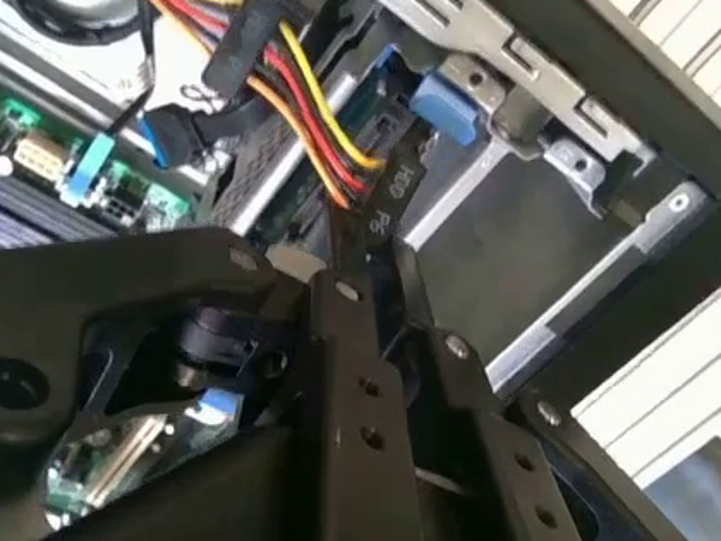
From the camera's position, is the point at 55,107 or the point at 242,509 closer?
the point at 242,509

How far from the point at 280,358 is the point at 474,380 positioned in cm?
3.3

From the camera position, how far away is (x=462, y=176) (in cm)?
17.6

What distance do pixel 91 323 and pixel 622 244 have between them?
13.8 cm

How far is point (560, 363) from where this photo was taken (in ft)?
0.619

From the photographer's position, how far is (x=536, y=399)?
0.389ft

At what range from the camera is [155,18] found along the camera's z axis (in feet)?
0.863

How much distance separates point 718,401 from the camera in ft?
1.500

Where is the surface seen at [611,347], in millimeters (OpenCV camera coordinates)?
(68, 21, 186)

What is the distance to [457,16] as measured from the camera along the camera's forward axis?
0.140 m

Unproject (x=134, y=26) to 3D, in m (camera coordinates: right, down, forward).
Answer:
(-0.092, -0.100, 0.274)

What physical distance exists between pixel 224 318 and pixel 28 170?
246mm

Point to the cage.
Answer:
(545, 124)

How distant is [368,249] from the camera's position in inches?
5.82

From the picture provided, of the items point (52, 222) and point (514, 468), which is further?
point (52, 222)

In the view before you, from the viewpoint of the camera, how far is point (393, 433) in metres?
0.084

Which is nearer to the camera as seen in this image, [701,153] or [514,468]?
[514,468]
